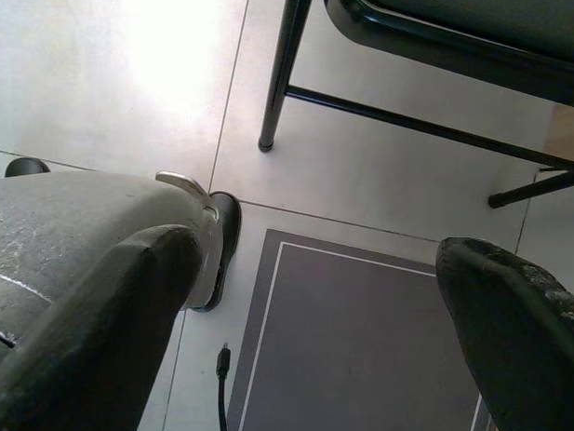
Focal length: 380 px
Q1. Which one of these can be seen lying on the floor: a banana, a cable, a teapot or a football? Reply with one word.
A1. Cable

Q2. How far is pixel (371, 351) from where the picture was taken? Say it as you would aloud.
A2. Sixty-five centimetres.

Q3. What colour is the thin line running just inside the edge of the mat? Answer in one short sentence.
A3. The thin line is white.

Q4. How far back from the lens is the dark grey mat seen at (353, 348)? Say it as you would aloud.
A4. Sixty-five centimetres.

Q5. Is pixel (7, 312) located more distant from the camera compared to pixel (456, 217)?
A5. No.

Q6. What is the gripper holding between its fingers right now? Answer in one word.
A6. Nothing

